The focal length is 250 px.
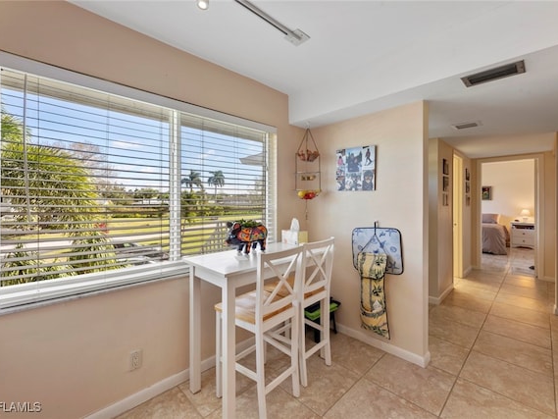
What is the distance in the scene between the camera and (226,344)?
1.49m

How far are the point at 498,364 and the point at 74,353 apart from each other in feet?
10.3

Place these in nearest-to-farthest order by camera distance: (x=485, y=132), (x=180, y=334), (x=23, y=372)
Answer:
(x=23, y=372)
(x=180, y=334)
(x=485, y=132)

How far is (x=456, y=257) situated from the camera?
170 inches

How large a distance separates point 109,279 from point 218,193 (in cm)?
101

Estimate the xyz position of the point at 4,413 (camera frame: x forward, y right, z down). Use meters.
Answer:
(1.35, -1.43, 1.07)

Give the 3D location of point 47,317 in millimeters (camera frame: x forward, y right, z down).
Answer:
(1453, -1305, 610)

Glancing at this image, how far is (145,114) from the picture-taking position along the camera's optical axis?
6.11 feet

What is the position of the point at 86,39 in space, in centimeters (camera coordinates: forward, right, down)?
(157, -117, -104)

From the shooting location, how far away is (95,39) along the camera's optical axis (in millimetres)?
1597

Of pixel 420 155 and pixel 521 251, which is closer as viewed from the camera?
pixel 420 155

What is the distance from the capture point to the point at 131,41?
1.73 m

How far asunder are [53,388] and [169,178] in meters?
1.42

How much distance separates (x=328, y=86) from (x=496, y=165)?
775cm

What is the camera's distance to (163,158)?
192 centimetres

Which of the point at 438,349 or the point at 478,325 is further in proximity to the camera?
the point at 478,325

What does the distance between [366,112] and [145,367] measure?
9.05ft

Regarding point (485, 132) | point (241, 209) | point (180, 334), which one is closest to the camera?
point (180, 334)

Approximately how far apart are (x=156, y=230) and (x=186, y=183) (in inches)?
16.8

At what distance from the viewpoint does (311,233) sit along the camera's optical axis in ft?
9.57

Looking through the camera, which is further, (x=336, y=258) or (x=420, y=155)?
(x=336, y=258)

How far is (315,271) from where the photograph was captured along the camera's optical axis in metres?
1.93

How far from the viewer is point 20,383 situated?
1.39m
